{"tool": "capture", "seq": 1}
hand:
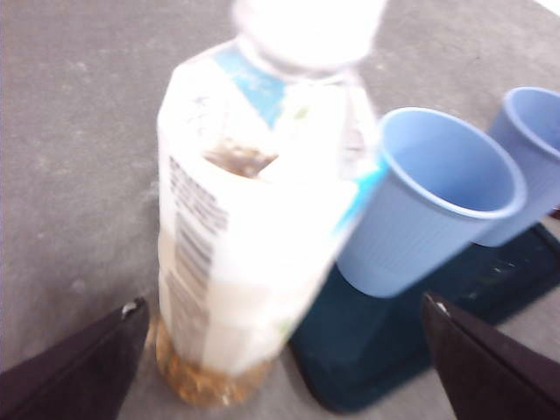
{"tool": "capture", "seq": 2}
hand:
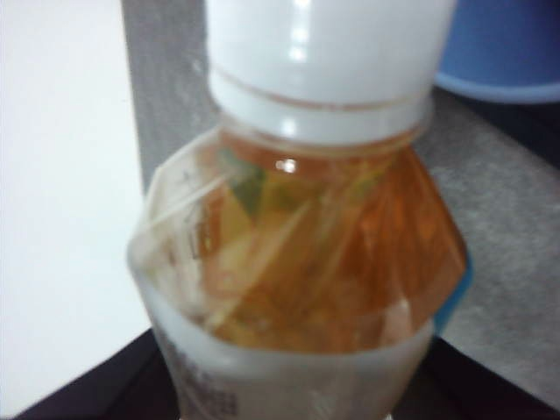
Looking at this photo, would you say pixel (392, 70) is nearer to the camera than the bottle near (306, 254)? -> No.
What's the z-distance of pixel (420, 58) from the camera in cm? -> 22.8 cm.
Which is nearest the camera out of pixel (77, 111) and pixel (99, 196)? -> Pixel (77, 111).
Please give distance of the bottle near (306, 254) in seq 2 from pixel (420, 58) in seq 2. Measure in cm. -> 13.1 cm.
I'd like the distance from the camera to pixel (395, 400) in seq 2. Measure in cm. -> 8.9 cm.
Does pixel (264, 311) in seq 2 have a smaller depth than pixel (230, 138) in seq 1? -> No.
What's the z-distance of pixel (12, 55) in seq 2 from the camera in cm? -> 47.1 cm.
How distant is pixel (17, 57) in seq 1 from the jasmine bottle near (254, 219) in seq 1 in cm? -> 37.3 cm.
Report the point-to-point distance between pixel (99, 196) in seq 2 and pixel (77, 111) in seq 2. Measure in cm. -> 16.4 cm.
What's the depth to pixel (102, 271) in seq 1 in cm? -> 25.1 cm.
